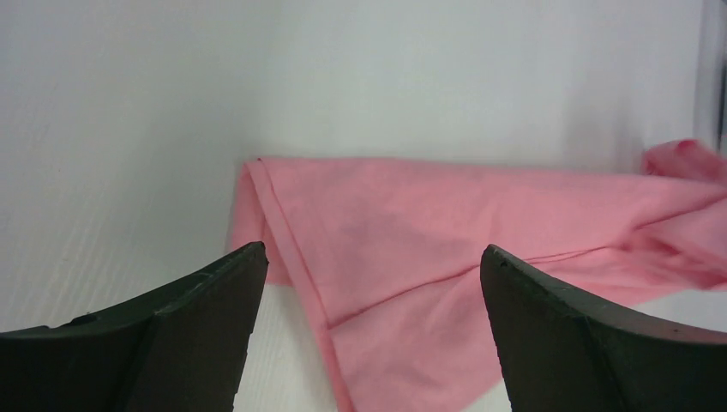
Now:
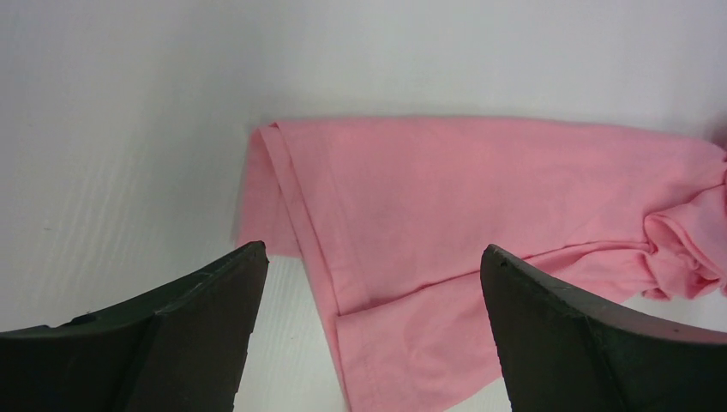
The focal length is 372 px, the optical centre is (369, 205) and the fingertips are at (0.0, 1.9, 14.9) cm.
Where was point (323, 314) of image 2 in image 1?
[313, 325]
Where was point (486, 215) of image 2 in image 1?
[460, 230]
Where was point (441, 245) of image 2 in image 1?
[418, 256]
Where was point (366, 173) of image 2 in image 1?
[344, 199]
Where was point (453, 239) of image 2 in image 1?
[429, 249]
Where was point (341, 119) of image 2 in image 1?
[319, 157]
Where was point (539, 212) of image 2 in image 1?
[513, 227]
